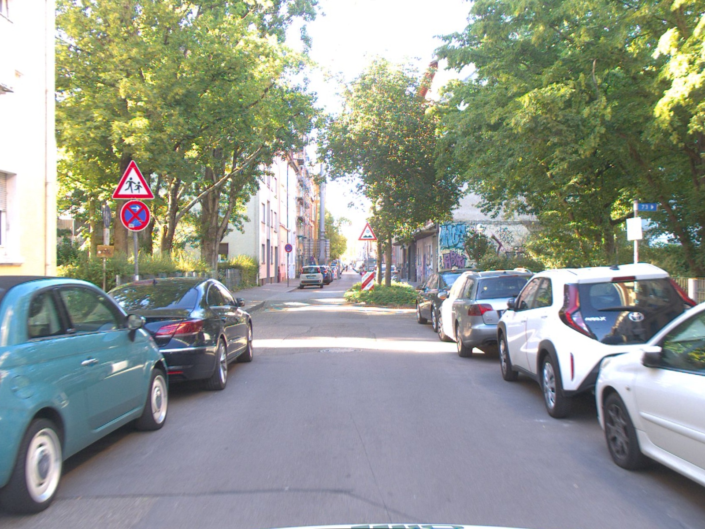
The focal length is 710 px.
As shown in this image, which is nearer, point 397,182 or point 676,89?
point 676,89

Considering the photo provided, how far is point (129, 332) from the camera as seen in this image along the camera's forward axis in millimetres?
6404

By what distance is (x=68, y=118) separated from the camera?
59.7 ft

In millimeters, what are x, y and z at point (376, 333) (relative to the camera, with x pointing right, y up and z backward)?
(557, -1538, -16559)

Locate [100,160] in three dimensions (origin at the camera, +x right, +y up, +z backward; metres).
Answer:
(-6.50, 2.56, -18.48)

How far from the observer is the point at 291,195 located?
74.9 meters

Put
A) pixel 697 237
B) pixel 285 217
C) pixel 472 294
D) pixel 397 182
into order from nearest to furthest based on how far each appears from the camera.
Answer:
pixel 472 294
pixel 697 237
pixel 397 182
pixel 285 217

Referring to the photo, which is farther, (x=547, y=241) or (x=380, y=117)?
(x=380, y=117)

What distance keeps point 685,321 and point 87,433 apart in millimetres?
4347

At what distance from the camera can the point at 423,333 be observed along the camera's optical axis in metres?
16.6

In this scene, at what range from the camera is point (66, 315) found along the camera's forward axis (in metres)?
5.42

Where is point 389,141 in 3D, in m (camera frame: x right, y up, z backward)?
(1.46, 4.60, -27.88)

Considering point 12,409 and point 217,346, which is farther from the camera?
point 217,346

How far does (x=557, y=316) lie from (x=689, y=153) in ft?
39.1

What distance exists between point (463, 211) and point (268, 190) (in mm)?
15218

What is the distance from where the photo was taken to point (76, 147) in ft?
56.2

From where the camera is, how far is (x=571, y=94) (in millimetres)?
15392

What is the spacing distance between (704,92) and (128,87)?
13036mm

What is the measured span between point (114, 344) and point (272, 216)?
5180 cm

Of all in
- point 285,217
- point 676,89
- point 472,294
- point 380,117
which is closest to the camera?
point 472,294

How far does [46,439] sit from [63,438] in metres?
0.21

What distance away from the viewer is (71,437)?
199 inches

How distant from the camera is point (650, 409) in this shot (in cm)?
520
